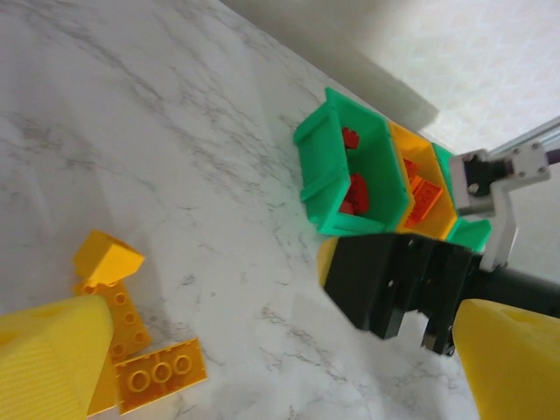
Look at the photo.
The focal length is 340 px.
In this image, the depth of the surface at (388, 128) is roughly 49.2 cm.
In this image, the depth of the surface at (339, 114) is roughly 46.1 cm.
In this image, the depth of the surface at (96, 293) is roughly 24.9 cm.
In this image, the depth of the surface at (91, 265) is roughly 23.9 cm.
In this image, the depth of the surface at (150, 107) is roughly 35.8 cm.
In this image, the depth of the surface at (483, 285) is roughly 19.1 cm.
